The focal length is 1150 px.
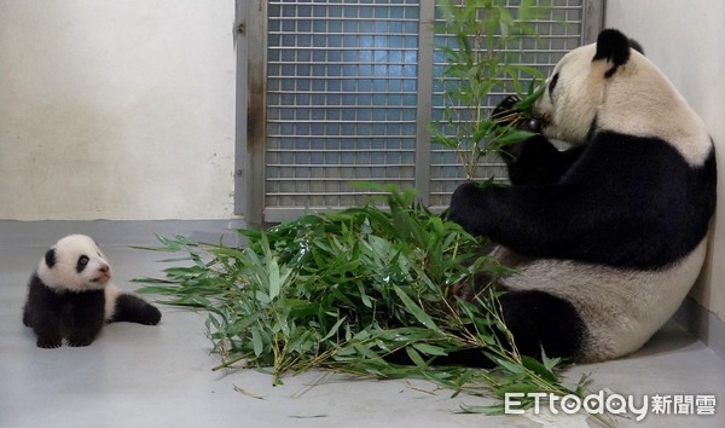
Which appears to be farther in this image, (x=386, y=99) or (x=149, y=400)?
(x=386, y=99)

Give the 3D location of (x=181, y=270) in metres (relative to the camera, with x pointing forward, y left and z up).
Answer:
(4.95, 0.78, -0.24)

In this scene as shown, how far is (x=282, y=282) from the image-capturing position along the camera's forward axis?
4082 millimetres

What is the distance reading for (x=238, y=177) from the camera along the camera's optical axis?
6066 millimetres

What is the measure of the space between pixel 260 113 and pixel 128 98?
697 mm

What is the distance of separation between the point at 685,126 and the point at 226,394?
1883 millimetres

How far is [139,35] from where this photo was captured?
5.87m

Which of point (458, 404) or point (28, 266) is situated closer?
point (458, 404)

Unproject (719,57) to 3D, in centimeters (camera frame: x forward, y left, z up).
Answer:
(420, -131, 57)

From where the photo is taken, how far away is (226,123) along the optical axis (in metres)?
6.02

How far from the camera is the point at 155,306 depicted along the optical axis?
4652 mm

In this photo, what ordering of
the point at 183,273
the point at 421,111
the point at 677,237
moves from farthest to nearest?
the point at 421,111
the point at 183,273
the point at 677,237

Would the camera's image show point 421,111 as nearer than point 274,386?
No

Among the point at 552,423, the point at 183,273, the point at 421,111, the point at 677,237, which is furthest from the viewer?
the point at 421,111

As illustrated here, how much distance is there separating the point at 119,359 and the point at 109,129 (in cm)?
221

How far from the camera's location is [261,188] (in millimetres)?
5852

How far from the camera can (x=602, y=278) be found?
4008mm

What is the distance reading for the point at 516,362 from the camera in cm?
376

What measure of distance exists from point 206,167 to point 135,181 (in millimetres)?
371

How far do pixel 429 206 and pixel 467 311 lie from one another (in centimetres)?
202

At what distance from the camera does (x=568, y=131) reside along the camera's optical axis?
442cm

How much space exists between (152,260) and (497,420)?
257cm

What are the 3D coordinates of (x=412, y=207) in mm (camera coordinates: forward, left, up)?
(5445, -238, 32)
